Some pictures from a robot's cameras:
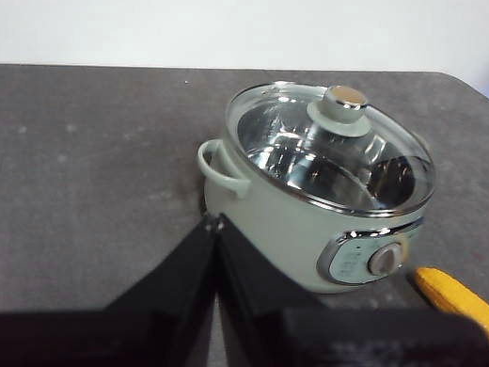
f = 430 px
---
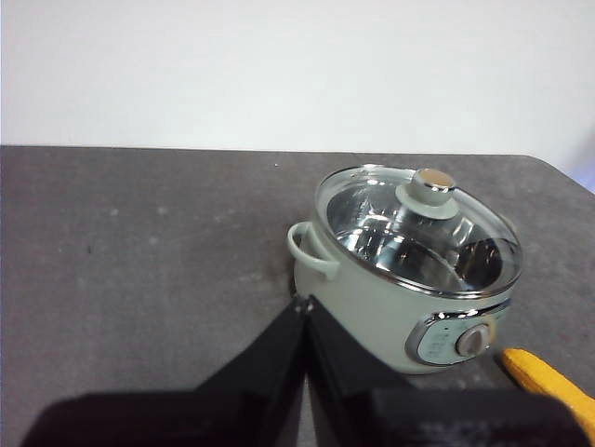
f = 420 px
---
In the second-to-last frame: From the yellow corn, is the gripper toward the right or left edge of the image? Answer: left
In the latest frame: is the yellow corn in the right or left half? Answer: right
